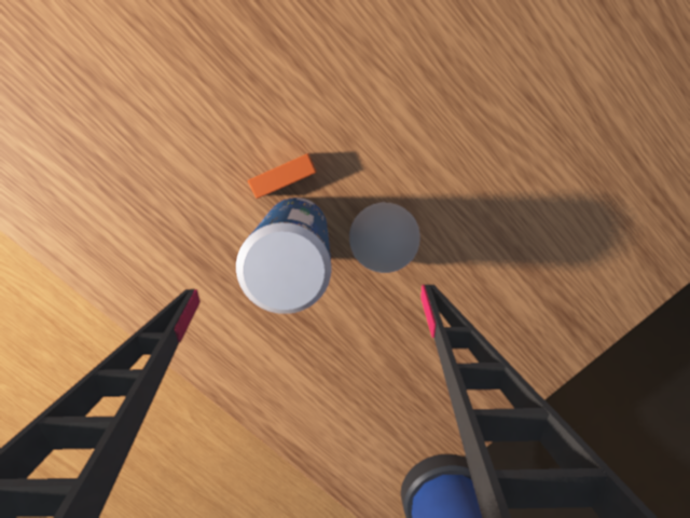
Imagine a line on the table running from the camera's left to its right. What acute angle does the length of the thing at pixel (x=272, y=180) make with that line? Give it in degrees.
23 degrees
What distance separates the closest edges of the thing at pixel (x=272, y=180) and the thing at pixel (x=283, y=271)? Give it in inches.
0.4 inches
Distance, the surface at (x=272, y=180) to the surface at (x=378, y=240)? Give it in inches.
3.8 inches
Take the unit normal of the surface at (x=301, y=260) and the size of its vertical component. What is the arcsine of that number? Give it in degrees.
90 degrees
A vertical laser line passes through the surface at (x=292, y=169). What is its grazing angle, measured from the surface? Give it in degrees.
90 degrees
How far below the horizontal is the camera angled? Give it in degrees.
75 degrees
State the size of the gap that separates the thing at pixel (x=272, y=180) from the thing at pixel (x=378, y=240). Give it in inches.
1.8 inches
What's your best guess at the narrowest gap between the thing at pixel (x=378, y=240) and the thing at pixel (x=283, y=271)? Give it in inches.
0.7 inches
